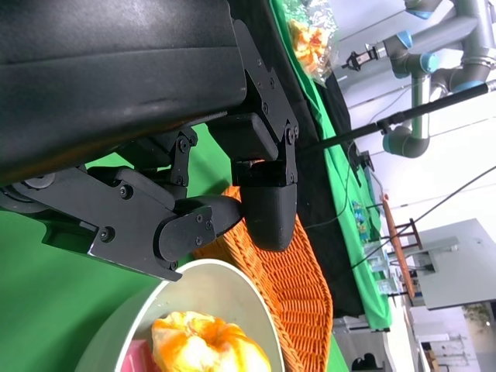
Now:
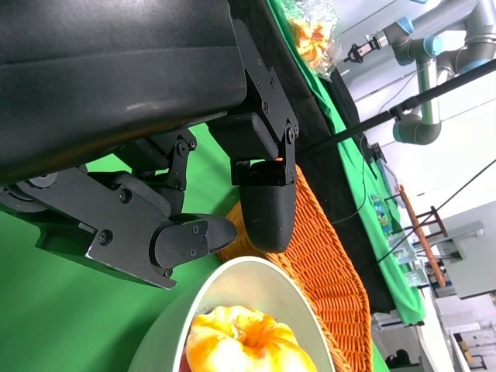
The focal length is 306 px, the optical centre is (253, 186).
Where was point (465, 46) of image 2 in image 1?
[461, 66]
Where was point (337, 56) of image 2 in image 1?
[333, 64]
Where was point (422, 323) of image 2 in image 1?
[388, 330]
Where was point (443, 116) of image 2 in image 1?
[432, 132]
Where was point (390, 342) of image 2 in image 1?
[361, 345]
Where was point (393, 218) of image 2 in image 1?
[373, 227]
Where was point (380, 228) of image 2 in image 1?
[357, 235]
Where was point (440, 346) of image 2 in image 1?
[405, 352]
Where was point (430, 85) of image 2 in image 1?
[422, 101]
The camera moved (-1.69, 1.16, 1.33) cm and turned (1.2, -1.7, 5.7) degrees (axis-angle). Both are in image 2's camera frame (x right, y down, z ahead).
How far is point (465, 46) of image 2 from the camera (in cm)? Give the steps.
Same point in image 1: (461, 66)
Lens distortion: small
Corrected for the turn = (461, 66) rotated by (-1.2, 1.7, -5.7) degrees = (460, 50)
Shift in x = 460 - 465 = -5 px, too small to triangulate
Estimated depth: about 131.1 cm
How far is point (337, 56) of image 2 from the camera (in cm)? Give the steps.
Same point in image 1: (333, 64)
Lens distortion: small
Corrected for the turn = (333, 64) rotated by (-1.2, 1.7, -5.7) degrees = (330, 63)
Shift in x = 330 - 337 = -7 px, too small to triangulate
Estimated depth: about 86.1 cm
